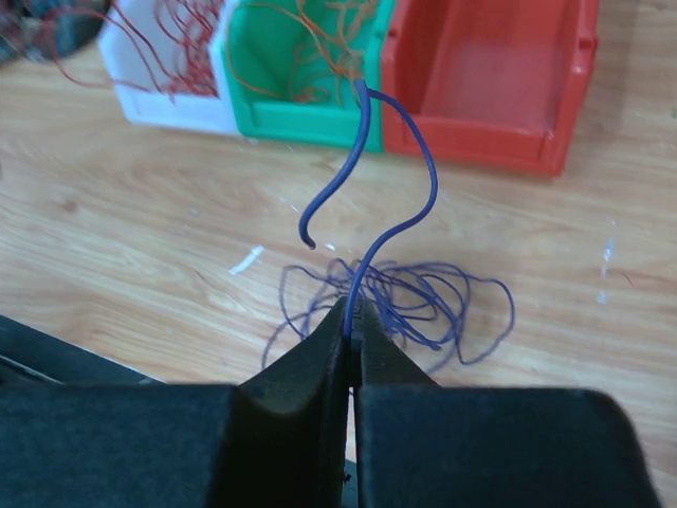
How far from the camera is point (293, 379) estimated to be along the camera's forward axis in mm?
82

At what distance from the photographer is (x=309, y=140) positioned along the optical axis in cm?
34.0

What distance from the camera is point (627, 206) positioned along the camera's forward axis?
0.918ft

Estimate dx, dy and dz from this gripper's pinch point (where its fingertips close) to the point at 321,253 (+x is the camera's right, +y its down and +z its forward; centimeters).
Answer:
(-1.8, -1.9, 19.9)

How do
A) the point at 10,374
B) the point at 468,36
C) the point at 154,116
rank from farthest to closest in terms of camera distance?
the point at 10,374, the point at 154,116, the point at 468,36

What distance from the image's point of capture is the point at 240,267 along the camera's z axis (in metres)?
0.370

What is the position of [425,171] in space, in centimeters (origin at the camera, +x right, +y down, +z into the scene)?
(6.5, -6.1, 33.5)

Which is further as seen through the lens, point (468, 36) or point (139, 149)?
point (139, 149)

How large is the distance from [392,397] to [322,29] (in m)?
0.420

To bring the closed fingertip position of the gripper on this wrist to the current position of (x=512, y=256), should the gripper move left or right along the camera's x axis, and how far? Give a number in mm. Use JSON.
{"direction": "right", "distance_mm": 112}

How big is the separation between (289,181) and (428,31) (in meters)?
0.156

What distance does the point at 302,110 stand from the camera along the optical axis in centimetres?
33.2

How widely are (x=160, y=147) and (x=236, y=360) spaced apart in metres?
0.216

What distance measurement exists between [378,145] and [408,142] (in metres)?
0.023

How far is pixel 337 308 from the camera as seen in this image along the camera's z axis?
5.28 inches

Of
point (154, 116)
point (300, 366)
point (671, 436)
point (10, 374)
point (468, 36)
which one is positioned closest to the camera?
point (300, 366)

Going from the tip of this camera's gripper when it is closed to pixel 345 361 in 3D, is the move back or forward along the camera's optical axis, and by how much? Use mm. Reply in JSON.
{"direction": "back", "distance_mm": 52}

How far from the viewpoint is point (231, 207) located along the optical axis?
388mm

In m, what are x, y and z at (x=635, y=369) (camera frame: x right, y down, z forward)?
(0.177, 0.069, 0.257)

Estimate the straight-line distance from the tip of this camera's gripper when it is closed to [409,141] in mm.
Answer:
187

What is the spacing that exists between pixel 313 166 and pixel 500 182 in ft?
0.483

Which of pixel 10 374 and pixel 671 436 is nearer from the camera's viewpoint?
pixel 671 436

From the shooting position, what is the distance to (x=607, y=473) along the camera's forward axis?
29mm

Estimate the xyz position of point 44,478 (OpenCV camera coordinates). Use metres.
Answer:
(-0.019, 0.015, 0.031)

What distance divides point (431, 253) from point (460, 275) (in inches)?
1.03

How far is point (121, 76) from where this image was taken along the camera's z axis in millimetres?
386

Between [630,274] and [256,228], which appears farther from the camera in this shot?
[256,228]
